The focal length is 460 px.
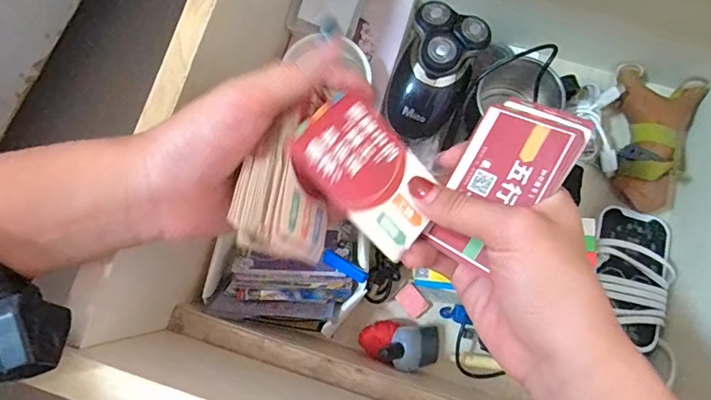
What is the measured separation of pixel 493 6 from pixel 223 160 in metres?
0.303

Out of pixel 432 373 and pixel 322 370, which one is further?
pixel 432 373

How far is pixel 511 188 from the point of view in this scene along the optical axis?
0.748 ft

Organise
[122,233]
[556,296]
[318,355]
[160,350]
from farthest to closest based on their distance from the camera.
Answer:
[318,355], [160,350], [122,233], [556,296]

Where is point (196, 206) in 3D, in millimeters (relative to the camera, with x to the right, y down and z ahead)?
(-76, 3, 218)

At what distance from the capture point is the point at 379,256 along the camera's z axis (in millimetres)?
366

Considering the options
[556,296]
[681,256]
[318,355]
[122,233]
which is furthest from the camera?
[681,256]

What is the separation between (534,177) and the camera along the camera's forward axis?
22.2cm

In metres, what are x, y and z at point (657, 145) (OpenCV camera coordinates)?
(0.230, -0.041, 0.350)

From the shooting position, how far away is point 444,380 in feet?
1.210

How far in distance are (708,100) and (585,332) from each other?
1.002 ft

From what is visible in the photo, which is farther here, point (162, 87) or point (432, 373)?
point (432, 373)

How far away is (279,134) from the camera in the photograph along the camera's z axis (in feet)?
0.718

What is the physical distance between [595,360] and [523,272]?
4.2 cm

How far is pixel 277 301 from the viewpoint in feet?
1.127

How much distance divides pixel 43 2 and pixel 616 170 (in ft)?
1.598

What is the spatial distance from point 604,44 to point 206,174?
1.178 ft

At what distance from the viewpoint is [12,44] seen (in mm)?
361

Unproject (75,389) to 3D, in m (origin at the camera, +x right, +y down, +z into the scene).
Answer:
(-0.130, 0.088, 0.213)

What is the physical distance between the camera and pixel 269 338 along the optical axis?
1.044ft

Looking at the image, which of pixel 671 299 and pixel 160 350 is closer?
pixel 160 350

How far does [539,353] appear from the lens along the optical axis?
0.633ft

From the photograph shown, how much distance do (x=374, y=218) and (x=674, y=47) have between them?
324 mm
